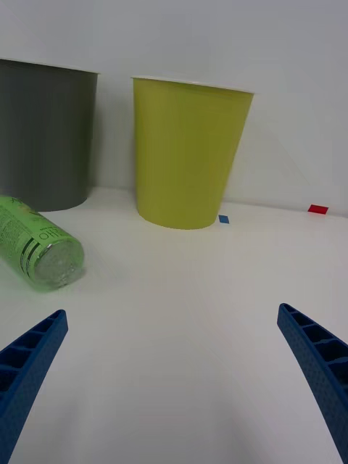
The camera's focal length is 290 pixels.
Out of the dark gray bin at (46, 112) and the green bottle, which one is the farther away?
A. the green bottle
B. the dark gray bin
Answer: B
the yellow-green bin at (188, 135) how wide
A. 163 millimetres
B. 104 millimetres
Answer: A
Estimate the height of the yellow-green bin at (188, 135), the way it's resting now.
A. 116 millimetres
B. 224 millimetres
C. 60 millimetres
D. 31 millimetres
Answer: B
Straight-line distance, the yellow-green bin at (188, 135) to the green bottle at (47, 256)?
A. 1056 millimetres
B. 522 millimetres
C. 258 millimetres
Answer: C
